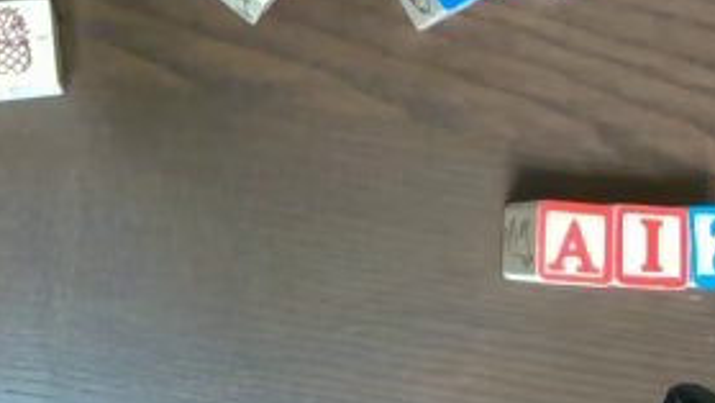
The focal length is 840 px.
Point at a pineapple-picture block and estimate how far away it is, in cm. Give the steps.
Position in the image: (8, 26)
Endpoints: (5, 0), (16, 100)
Span in pixels = √((16 - 5)² + (100 - 0)²) = 101 px
Actual span ≈ 3.4 cm
Distance from the camera = focal length × actual span / span in pixels = 840 × 3.4 / 101 = 28.3 cm
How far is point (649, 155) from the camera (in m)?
0.342
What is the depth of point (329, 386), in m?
0.314
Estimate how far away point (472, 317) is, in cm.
32.4
